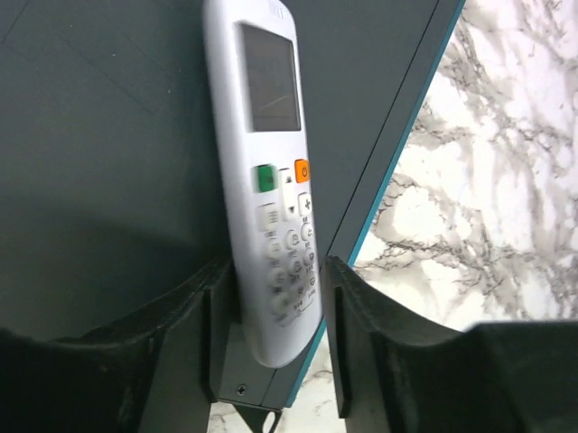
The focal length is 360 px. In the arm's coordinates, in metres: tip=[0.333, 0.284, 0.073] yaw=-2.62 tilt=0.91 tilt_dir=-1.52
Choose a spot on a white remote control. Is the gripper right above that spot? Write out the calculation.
White remote control: pixel (266, 180)
Where the gripper would land: (276, 265)
Error right in the picture: about -0.008 m
Error up in the picture: about 0.036 m
Picture right, in the arm's axes = (cos(yaw), sin(yaw)) = (cos(-2.62), sin(-2.62)) = (-0.867, -0.498)
Picture up, in the arm's axes = (-sin(yaw), cos(yaw)) = (0.498, -0.867)
Move = error right * picture right + error up * picture up = -0.008 * (-0.867, -0.498) + 0.036 * (0.498, -0.867) = (0.025, -0.027) m
Goal = tip + move = (0.333, 0.284) + (0.025, -0.027) = (0.358, 0.257) m
Length of the move = sqrt(0.025^2 + (-0.027)^2) = 0.037 m
Lined up (within 0.02 m)? 0.037 >= 0.02, so no
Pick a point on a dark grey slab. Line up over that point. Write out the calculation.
Dark grey slab: pixel (99, 135)
Where the gripper would land: (276, 265)
Error right in the picture: about -0.062 m
Error up in the picture: about 0.052 m
Picture right, in the arm's axes = (cos(yaw), sin(yaw)) = (cos(-2.62), sin(-2.62)) = (-0.867, -0.498)
Picture up, in the arm's axes = (-sin(yaw), cos(yaw)) = (0.498, -0.867)
Move = error right * picture right + error up * picture up = -0.062 * (-0.867, -0.498) + 0.052 * (0.498, -0.867) = (0.080, -0.014) m
Goal = tip + move = (0.333, 0.284) + (0.080, -0.014) = (0.413, 0.270) m
Length of the move = sqrt(0.080^2 + (-0.014)^2) = 0.081 m
Lined up already (within 0.02 m)? 0.081 >= 0.02, so no
